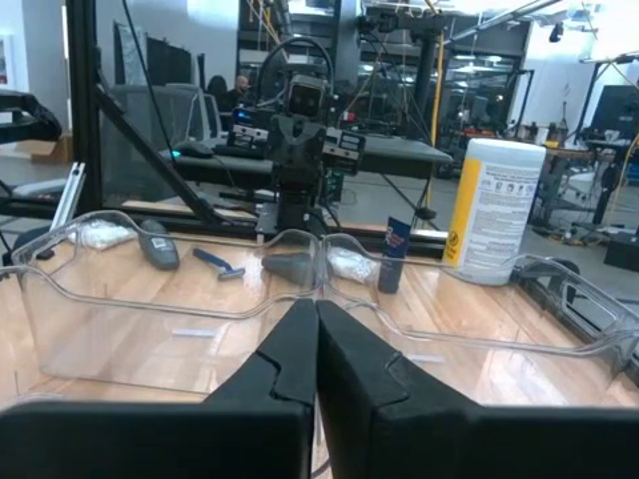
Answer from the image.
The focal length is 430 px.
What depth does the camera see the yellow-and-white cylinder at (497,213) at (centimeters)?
Maybe 66.0 cm.

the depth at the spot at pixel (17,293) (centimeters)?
Around 47.7 cm.

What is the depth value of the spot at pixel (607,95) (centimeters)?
Depth: 429.9 cm.

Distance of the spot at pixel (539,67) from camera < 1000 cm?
yes

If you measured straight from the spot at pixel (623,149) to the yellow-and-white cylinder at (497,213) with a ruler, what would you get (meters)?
Roughly 4.334 m in a straight line.

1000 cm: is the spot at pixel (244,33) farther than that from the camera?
no

